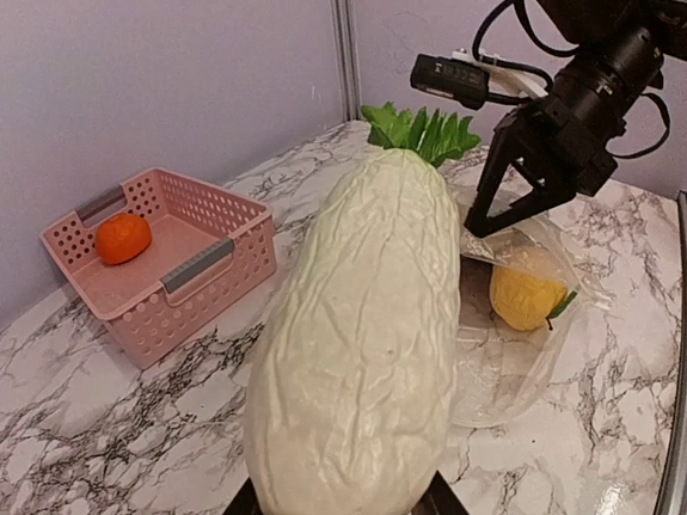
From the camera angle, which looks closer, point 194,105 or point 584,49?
point 584,49

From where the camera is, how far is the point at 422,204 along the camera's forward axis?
0.381ft

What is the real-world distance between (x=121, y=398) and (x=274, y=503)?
0.34 metres

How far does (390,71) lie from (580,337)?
693 mm

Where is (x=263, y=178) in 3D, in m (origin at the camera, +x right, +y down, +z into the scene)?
(-0.138, -0.136, 0.678)

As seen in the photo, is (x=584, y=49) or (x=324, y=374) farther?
(x=584, y=49)

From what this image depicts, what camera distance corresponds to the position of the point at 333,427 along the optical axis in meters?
0.07

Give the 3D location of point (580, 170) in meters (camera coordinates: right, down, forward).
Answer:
(0.149, -0.056, 0.222)

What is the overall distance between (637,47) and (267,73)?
2.123ft

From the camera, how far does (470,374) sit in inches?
12.67

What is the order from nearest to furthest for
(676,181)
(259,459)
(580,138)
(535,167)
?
(259,459), (580,138), (535,167), (676,181)

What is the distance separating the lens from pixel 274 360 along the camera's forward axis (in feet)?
0.28

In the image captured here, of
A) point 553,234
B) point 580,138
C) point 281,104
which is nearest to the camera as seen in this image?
point 580,138

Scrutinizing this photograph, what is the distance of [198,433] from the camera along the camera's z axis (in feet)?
0.98

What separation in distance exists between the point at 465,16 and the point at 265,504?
31.69 inches

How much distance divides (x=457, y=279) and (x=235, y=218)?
15.77 inches

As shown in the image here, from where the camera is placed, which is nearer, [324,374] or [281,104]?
[324,374]

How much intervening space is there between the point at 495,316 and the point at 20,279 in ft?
2.03

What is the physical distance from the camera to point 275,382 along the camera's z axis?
8.0 centimetres

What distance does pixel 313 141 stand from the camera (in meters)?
0.80

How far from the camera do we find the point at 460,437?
275mm

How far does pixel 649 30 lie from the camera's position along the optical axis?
0.19 metres

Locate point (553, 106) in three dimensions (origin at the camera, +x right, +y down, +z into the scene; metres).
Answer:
(0.127, -0.092, 0.210)
